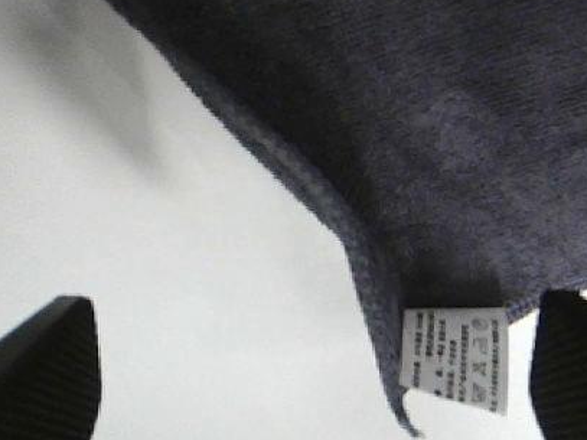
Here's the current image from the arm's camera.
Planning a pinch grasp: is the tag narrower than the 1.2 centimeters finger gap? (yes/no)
no
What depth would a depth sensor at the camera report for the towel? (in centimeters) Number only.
15
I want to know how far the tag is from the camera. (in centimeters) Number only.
17
